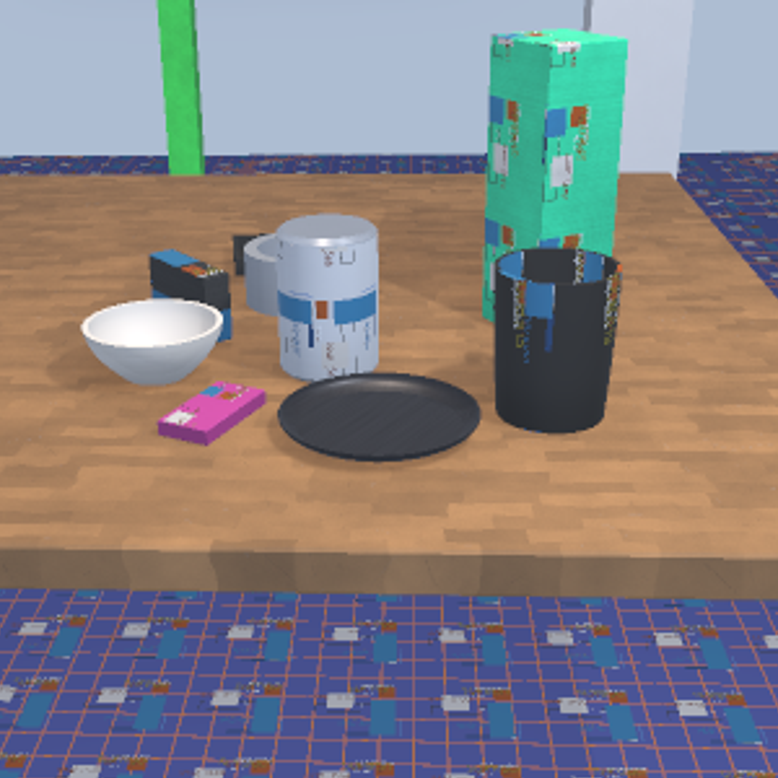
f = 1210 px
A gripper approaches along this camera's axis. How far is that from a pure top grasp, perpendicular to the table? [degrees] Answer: Approx. 67°
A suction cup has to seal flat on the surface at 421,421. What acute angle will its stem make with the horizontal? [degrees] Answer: Approx. 90°
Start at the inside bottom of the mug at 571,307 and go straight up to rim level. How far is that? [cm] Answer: Approx. 10 cm
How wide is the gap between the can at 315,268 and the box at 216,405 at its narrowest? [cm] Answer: Approx. 4 cm
